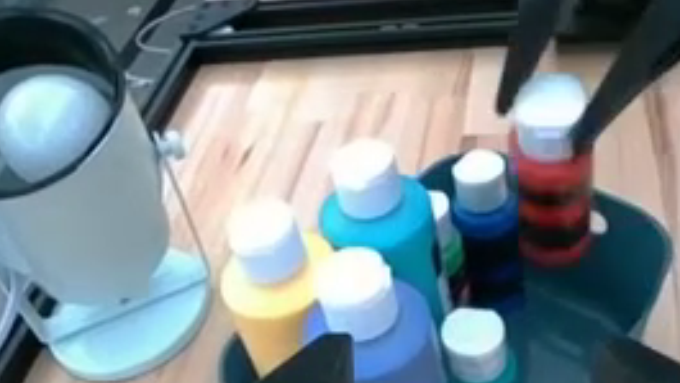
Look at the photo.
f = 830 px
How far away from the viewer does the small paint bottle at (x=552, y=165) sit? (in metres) 0.325 m
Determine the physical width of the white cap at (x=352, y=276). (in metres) 0.028 m
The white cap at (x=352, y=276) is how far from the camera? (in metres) 0.299 m
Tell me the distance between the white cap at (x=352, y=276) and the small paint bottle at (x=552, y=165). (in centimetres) 9.1 cm
